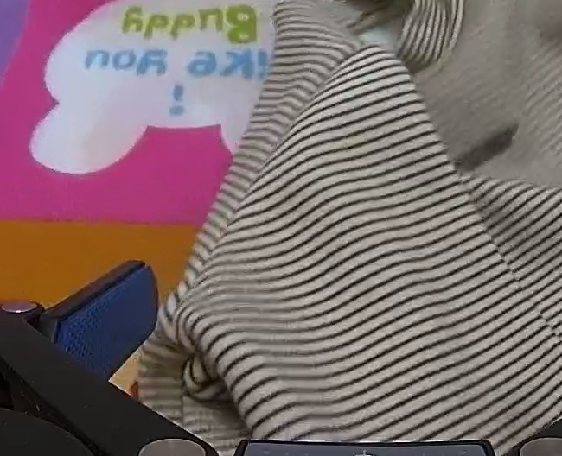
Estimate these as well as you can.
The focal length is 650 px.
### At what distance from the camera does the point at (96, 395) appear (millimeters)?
77 millimeters

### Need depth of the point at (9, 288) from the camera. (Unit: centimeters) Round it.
22 centimeters

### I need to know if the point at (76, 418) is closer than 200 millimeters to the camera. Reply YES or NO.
YES

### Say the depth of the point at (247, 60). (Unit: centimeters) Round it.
32 centimeters

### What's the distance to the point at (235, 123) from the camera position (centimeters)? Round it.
29 centimeters

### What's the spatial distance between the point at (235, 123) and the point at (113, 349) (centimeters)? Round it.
18 centimeters

